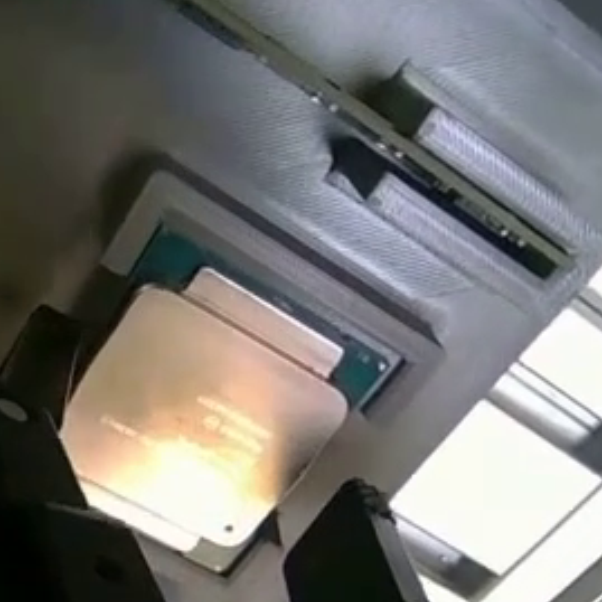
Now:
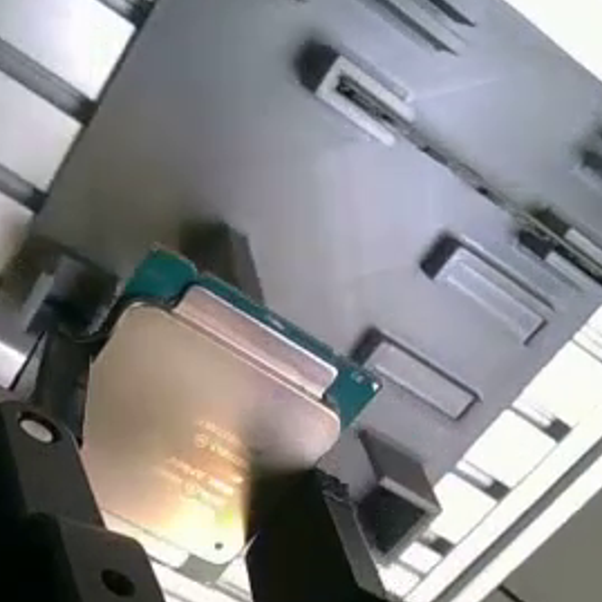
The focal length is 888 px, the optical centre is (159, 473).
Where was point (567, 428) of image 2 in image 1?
[483, 578]
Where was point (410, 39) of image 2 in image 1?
out of view
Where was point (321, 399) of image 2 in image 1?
moved
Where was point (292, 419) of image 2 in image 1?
moved
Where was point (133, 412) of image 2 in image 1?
moved
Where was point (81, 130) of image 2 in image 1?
out of view
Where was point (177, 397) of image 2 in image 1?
moved
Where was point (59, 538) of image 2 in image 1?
on the gripper
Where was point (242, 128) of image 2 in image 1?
out of view
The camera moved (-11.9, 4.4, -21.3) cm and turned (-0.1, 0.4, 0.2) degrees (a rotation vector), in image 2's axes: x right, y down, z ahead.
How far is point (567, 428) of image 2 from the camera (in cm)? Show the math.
Match in image 1: (483, 578)
Lens distortion: small
With the camera's turn undone = (483, 578) rotated by (0.1, -0.4, -0.2) degrees = (476, 575)
Disparity in y = 575 - 428 = 147 px
Pixels from centre = 575 - 473 = 102 px
Depth = (focal length × move down - pixels from centre × move ahead) / disparity = (888 × 4.4 - 102 × (-21.3)) / 147 = (3907.2 - (-2172.6)) / 147 = 6079.8 / 147 = 41.4 cm
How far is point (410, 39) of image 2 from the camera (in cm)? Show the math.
Match in image 1: out of view, so can't triangulate
Depth ≈ 31.5 cm
